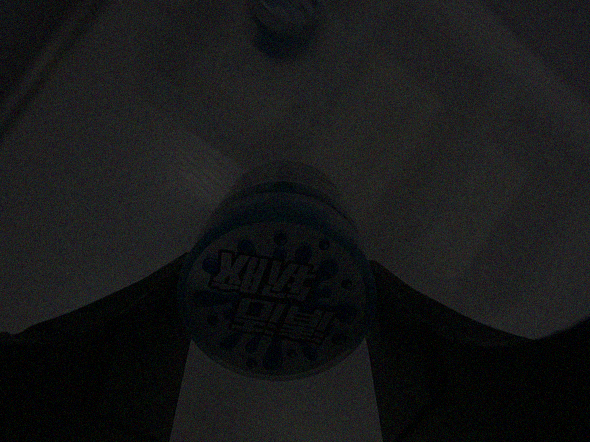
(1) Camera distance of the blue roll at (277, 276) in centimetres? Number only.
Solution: 10.3
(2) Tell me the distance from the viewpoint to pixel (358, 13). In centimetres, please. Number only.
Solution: 34.1
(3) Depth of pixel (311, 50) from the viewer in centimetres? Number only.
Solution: 33.8
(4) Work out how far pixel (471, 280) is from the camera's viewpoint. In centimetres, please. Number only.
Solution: 37.6
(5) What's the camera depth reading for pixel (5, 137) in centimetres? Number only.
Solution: 31.2
